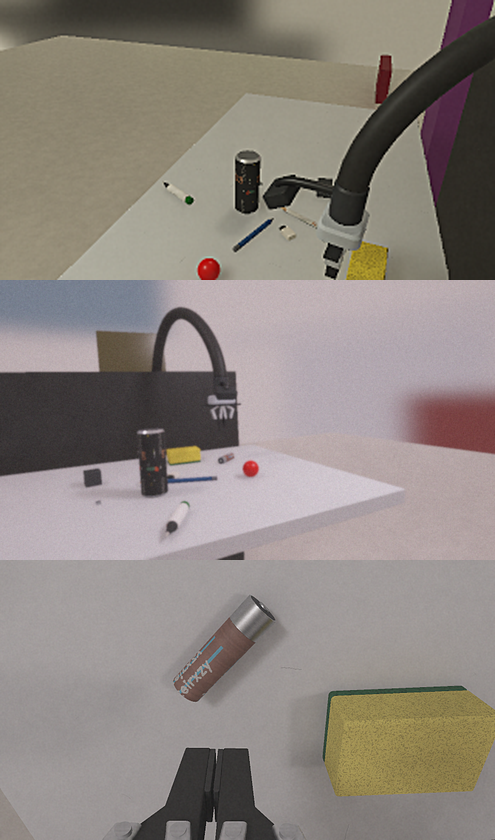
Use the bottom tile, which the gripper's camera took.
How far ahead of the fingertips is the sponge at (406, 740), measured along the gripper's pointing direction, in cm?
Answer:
It's 5.3 centimetres.
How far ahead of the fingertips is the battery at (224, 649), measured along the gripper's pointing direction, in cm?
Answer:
It's 7.4 centimetres.
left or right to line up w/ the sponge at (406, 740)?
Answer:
Right, as far as I can tell.
